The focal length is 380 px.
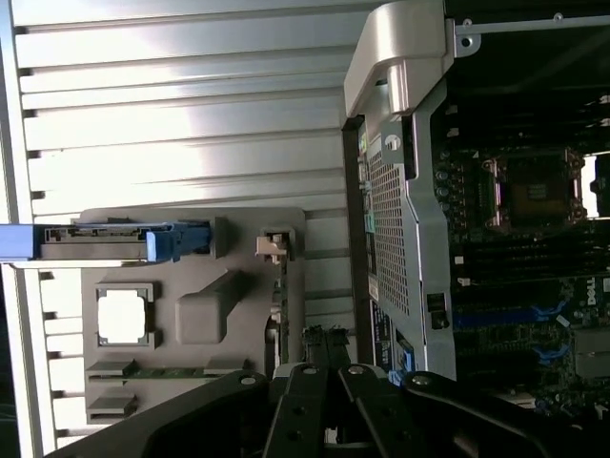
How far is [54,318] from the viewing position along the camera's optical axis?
37.2 cm

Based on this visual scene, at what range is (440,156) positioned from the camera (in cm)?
34.9

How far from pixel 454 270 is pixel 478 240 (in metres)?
0.039

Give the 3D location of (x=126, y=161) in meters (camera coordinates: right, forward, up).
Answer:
(-0.175, 0.368, 0.071)

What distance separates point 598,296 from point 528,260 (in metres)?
0.079

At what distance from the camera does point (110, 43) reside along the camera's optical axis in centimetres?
36.4

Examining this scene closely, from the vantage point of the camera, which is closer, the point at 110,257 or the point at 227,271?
the point at 110,257

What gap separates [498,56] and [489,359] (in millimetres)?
268

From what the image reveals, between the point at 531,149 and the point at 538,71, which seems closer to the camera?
the point at 538,71

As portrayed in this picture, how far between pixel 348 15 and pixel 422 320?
0.996ft

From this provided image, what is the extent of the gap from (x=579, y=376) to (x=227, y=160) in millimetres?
401

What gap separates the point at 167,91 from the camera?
366mm

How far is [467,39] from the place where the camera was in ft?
0.667

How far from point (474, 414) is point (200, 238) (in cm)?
24.7

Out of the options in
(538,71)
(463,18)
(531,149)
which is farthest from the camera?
(531,149)

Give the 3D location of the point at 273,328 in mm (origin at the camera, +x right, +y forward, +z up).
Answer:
(-25, 301, -76)

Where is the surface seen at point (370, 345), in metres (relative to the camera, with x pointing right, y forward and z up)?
(0.064, 0.359, -0.108)

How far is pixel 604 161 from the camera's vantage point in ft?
1.163

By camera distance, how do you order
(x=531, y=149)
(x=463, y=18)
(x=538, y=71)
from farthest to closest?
(x=531, y=149) → (x=538, y=71) → (x=463, y=18)

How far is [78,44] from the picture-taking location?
365mm

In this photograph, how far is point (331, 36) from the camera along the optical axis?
363 mm

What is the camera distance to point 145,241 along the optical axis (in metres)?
0.215
